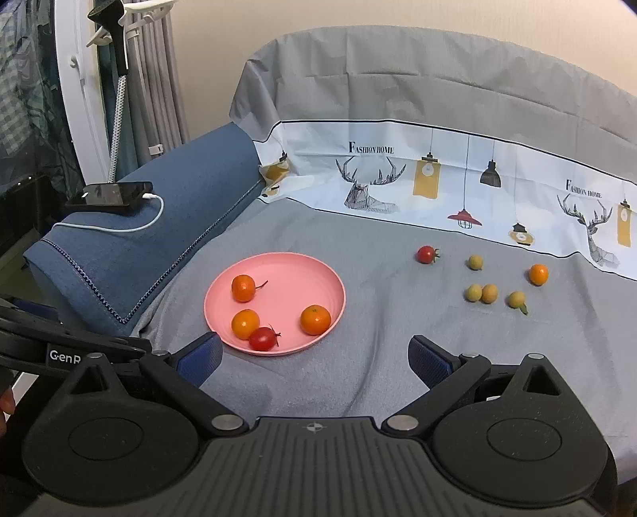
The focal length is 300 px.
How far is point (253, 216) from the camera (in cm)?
60.2
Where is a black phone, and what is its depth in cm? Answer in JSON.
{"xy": [116, 198], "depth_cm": 37.1}
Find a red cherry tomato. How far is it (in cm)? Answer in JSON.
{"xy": [262, 340], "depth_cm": 35.3}
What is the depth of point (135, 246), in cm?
37.1
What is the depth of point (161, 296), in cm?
41.3
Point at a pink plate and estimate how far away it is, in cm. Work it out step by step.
Position in the image: (299, 280)
Edges: (204, 304), (344, 304)
Apparent size = 344 − 204 = 140 px
Physical size ≈ 19.9 cm
Distance = focal length × physical size / apparent size = 300 × 19.9 / 140 = 42.6 cm
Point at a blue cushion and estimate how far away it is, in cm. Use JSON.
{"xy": [109, 277], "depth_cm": 32.7}
